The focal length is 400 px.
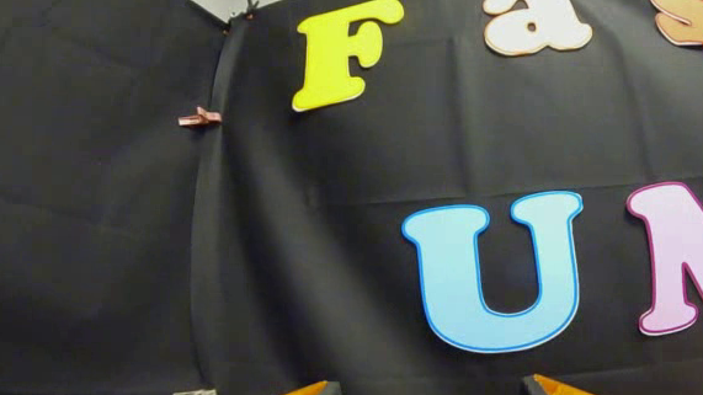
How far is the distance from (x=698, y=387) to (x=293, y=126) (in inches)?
41.85

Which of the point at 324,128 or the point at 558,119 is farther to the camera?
the point at 324,128

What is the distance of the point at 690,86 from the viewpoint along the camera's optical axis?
544 millimetres

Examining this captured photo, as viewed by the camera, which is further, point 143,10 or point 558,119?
point 143,10

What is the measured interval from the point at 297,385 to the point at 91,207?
583 mm

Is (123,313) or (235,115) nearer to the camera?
(123,313)

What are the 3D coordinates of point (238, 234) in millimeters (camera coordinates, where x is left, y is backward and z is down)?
(266, -886, 95)

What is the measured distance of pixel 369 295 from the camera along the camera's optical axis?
72.2cm

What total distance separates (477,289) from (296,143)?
0.542 m

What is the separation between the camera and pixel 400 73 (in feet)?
2.737

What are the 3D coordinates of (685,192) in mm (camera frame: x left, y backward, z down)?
(-588, -514, -12)

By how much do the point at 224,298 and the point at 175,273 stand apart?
129 mm

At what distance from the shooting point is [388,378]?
0.657 m

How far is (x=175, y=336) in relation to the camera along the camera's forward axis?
2.470 ft

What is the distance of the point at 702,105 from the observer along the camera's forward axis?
525 millimetres

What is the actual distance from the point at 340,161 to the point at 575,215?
48.8cm

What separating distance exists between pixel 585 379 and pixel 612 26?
0.830 meters

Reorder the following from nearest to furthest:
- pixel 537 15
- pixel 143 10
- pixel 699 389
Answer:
pixel 699 389, pixel 537 15, pixel 143 10

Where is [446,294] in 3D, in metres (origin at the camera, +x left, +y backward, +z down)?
(-0.163, -0.661, 0.197)

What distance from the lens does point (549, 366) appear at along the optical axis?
1.796 ft

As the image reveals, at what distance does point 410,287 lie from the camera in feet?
2.275

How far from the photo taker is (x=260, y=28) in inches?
43.58

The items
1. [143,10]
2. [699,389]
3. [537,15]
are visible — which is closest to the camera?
[699,389]
